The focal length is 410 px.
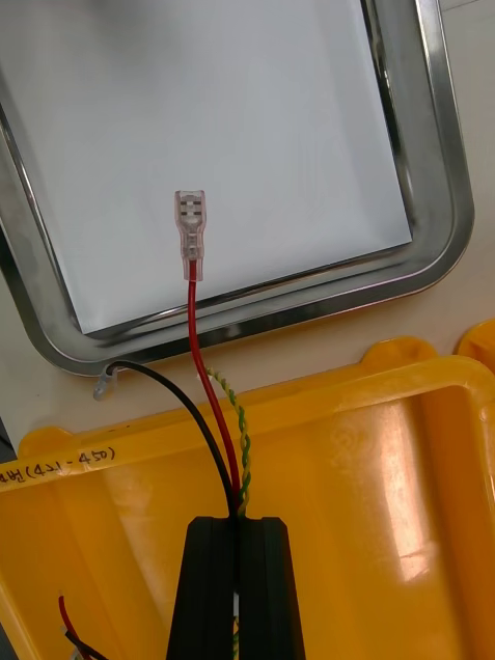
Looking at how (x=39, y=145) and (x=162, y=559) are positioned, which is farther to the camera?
(x=162, y=559)

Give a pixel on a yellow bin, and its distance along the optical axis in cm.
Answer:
[361,466], 27.8 cm

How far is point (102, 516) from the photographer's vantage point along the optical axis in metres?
0.298

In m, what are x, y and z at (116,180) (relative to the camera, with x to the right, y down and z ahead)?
(-0.078, -0.090, 0.242)

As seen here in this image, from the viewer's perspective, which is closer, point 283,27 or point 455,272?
point 283,27

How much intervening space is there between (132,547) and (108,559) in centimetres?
2.3

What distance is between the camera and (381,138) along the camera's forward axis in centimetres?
23.1

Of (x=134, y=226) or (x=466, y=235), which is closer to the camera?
(x=466, y=235)

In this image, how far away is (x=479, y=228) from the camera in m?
0.242

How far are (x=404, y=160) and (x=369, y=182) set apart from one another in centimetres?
2.1

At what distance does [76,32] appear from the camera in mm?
225

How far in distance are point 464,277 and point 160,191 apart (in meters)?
0.190

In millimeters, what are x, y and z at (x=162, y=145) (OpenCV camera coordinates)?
(-50, -107, 237)

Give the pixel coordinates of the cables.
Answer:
(234,466)

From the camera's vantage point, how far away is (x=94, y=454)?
0.696ft

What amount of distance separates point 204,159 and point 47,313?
13.1 cm

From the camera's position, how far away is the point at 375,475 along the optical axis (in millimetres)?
280

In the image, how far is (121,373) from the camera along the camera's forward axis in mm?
274

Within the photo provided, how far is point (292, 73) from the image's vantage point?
0.226 metres
